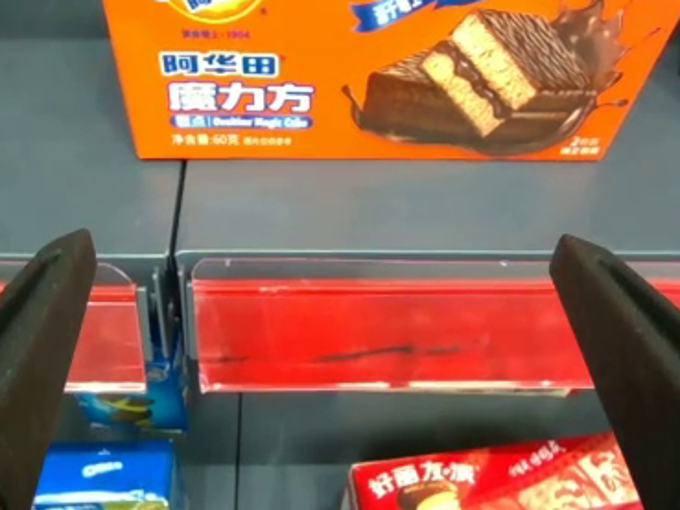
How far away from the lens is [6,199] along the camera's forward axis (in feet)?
0.67

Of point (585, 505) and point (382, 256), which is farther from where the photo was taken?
point (585, 505)

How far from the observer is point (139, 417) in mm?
513

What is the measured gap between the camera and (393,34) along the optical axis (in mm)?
194

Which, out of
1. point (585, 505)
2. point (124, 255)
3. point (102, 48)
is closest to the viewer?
point (124, 255)

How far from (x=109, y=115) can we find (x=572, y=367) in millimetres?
200

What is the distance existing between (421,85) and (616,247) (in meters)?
0.09

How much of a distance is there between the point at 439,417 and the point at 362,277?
0.44 metres

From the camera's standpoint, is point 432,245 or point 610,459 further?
point 610,459

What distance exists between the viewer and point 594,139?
232 mm

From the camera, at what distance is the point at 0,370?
79 mm

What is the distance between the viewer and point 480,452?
474 millimetres

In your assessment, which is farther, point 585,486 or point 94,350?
point 585,486

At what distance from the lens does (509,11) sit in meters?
0.19

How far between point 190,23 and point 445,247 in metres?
0.11

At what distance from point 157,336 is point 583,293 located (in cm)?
14.2

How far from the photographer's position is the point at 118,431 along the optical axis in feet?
1.70

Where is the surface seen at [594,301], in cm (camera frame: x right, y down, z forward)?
(4.4, 0.8, 10.9)

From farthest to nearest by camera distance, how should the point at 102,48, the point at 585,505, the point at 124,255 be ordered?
the point at 585,505 > the point at 102,48 > the point at 124,255

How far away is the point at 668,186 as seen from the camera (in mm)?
234

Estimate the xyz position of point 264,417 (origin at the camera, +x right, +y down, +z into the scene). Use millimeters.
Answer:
(-75, 159, 583)

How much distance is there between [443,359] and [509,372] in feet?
0.08

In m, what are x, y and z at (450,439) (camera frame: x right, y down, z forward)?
(0.105, 0.178, 0.587)
